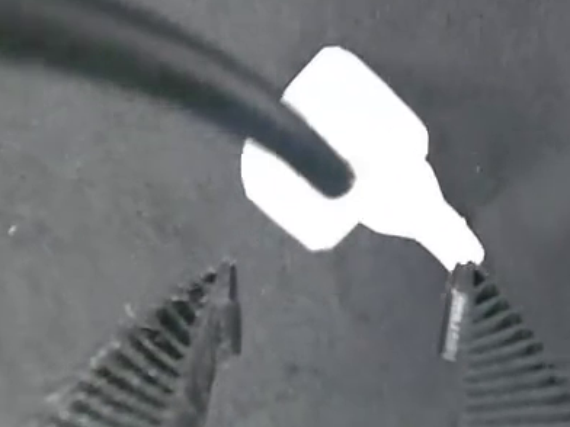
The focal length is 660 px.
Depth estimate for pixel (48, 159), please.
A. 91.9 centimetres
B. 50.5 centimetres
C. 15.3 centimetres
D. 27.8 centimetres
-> C. 15.3 centimetres
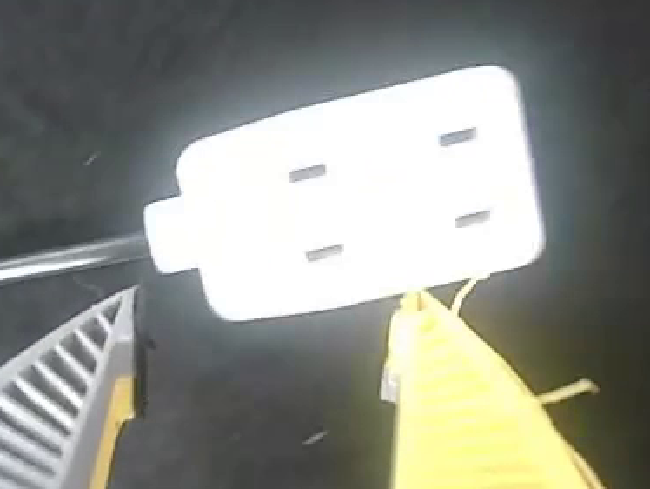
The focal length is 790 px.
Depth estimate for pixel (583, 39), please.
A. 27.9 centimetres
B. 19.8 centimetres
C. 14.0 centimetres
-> C. 14.0 centimetres
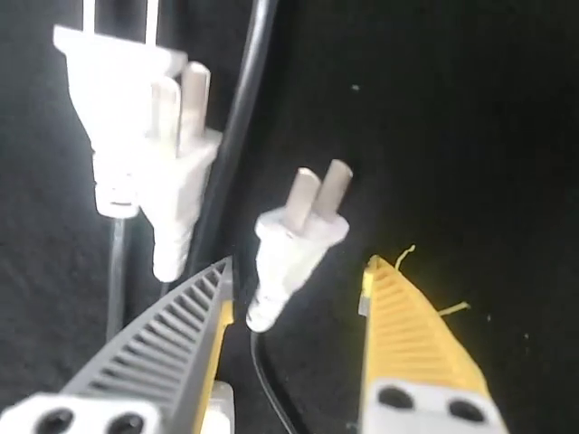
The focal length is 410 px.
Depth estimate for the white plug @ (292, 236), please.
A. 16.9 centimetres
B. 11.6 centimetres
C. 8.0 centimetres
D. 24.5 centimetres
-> B. 11.6 centimetres
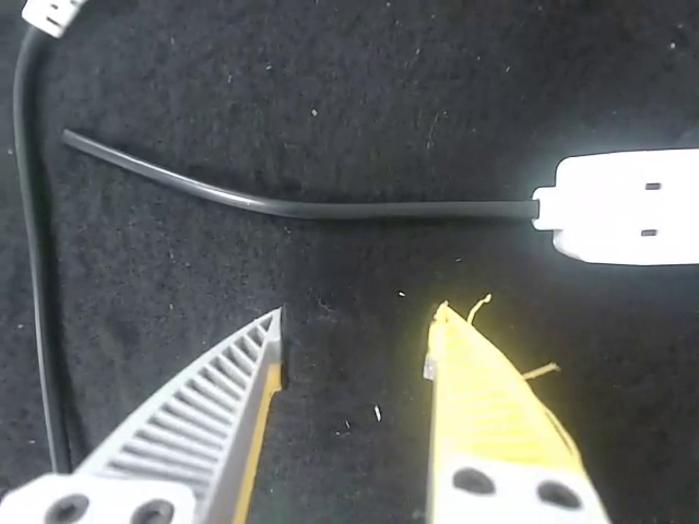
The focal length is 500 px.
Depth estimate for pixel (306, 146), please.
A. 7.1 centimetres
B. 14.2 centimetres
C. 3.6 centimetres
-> B. 14.2 centimetres
